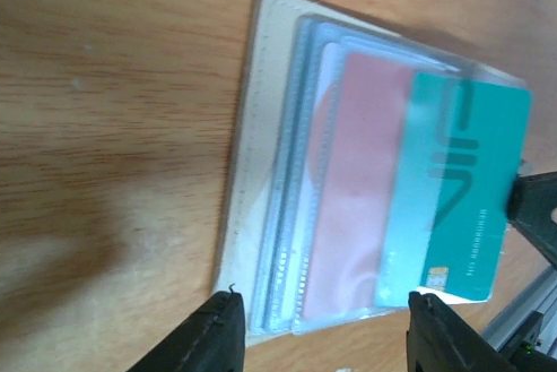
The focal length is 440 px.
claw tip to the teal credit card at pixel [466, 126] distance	10 cm
